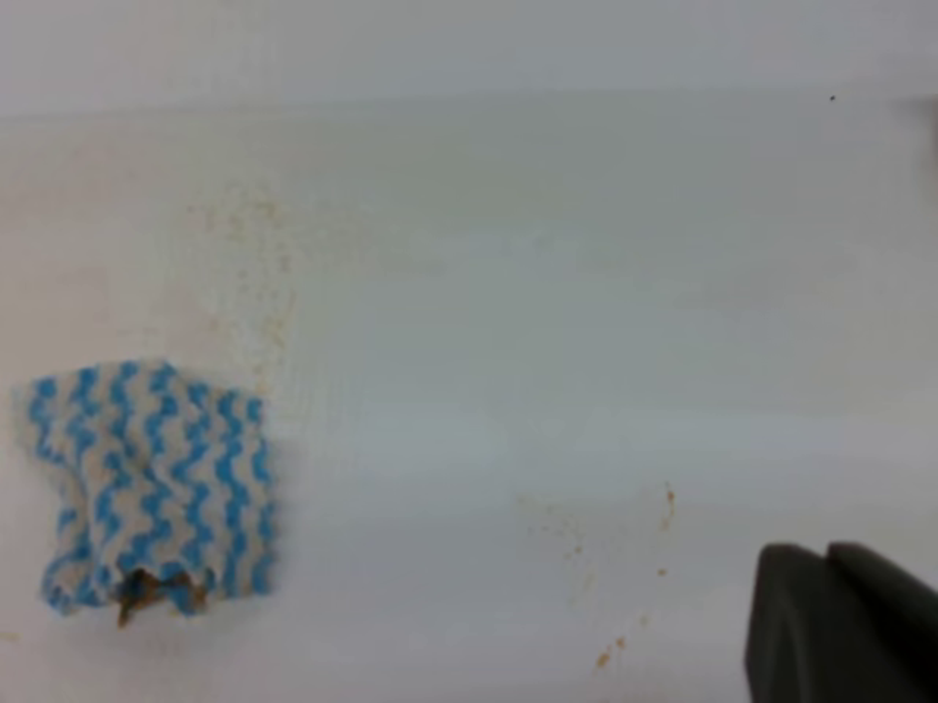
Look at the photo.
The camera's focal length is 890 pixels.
the rag physical width:
7.0 cm
